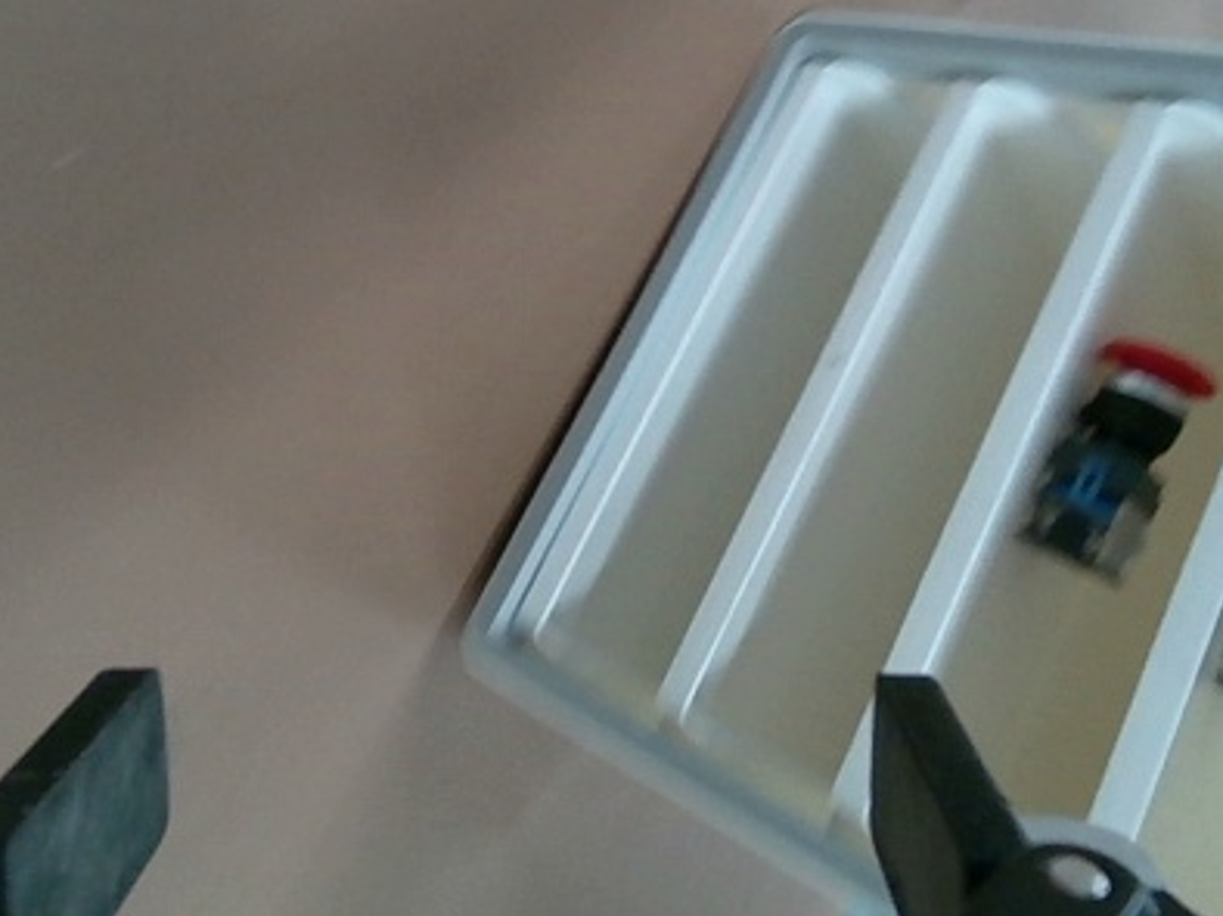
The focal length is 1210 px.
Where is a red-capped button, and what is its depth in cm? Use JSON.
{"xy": [1122, 445], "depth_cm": 40.1}
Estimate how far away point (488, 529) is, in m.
0.449
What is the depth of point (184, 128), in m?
0.323
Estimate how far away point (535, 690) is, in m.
0.415
